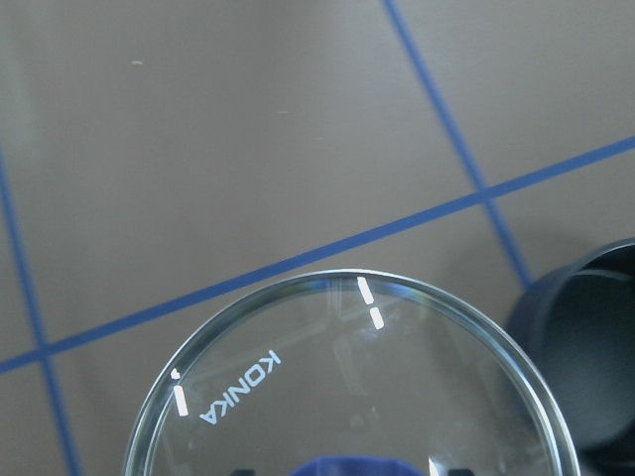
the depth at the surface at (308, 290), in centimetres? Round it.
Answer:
It's 22 cm away.
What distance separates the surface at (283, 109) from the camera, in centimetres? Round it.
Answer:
The depth is 42 cm.
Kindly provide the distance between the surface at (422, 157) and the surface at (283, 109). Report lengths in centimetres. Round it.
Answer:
roughly 13 cm
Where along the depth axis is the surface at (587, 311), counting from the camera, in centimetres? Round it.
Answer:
Depth: 36 cm.
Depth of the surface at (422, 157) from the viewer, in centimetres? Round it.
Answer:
The depth is 40 cm.
